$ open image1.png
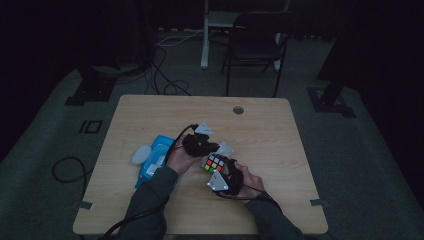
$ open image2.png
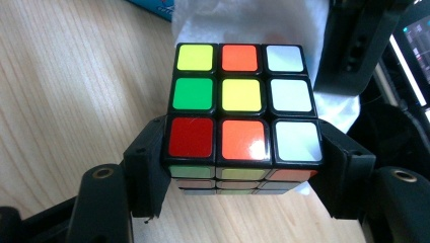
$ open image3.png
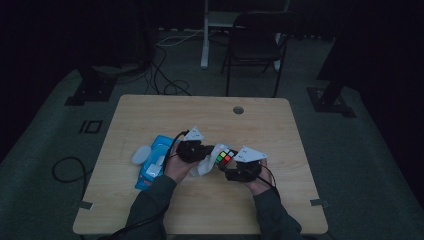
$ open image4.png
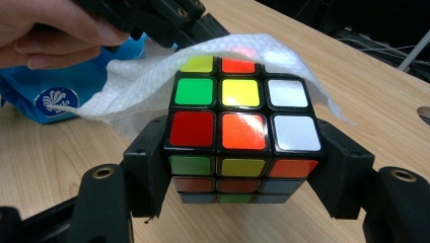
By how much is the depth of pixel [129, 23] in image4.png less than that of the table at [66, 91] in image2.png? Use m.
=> 0.020 m.
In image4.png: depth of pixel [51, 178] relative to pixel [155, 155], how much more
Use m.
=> About 0.124 m.
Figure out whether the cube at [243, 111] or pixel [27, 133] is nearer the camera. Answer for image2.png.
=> The cube at [243, 111].
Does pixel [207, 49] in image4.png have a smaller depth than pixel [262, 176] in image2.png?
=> No.
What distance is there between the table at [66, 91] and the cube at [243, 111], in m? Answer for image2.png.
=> About 0.106 m.
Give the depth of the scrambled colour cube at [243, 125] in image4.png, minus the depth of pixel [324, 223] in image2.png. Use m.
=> -0.256 m.
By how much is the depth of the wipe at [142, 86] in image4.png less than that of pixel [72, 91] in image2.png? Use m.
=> 0.025 m.
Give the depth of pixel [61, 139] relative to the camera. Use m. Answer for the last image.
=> About 0.214 m.
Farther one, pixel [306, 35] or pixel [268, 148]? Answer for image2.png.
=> Pixel [306, 35].
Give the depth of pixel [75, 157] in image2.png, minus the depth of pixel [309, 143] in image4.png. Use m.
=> 0.048 m.
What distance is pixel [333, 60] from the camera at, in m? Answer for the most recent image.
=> About 0.365 m.
